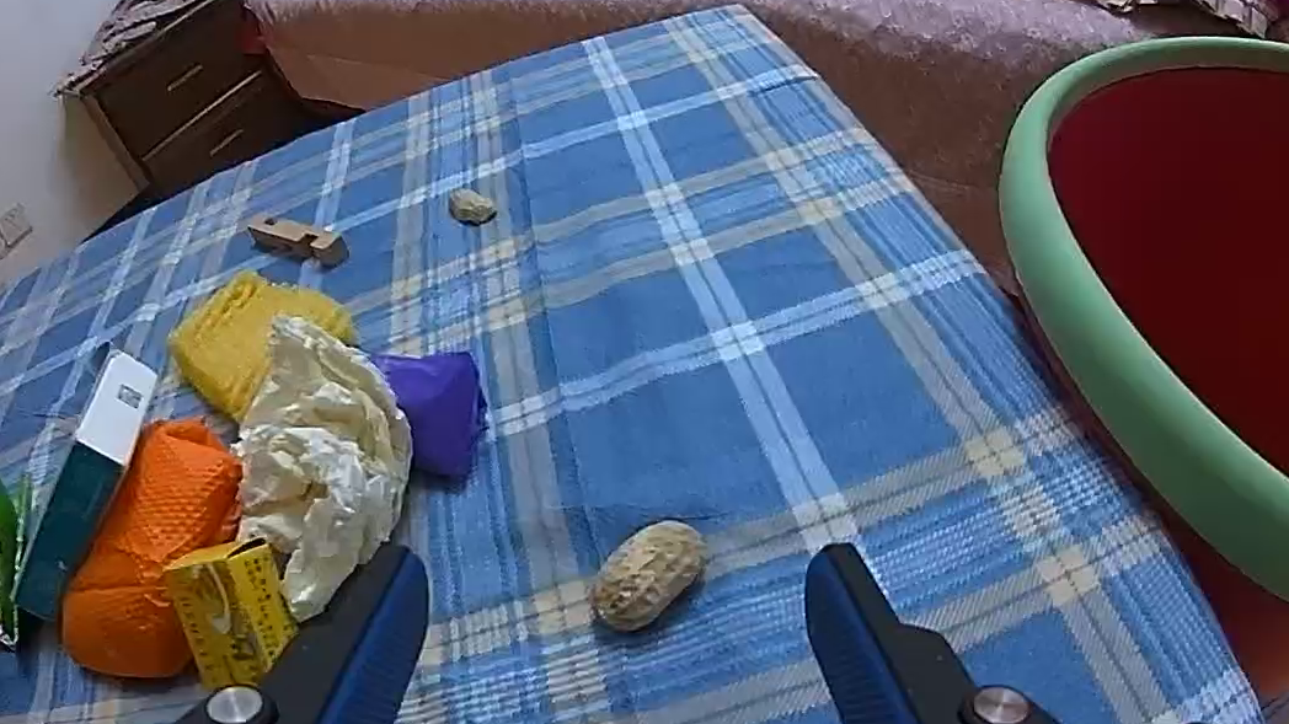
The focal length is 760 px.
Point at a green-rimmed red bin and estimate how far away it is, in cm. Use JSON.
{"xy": [1037, 239], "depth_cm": 18.0}
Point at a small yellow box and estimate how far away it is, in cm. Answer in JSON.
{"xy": [230, 613], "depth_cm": 15.8}
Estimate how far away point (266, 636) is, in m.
0.16
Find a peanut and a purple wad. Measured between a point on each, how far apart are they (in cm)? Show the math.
Peanut: pixel (650, 572), depth ~ 16.3 cm
Purple wad: pixel (432, 408), depth ~ 20.5 cm
Offset across the image ~ 6.7 cm
Depth offset = 20.5 - 16.3 = 4.2 cm
Total distance = sqrt(offset across the image**2 + depth offset**2) = sqrt(6.7**2 + 4.2**2) = 7.9 cm
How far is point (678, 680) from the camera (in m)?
0.16
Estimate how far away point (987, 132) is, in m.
0.59
